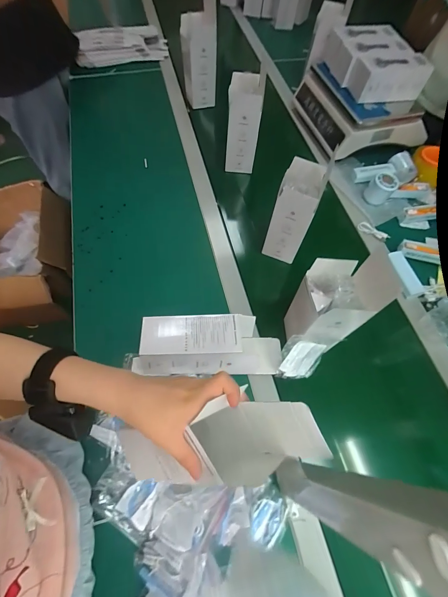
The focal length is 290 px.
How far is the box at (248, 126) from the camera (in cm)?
69.4
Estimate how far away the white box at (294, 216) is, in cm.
56.8
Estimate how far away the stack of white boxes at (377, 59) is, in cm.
75.4
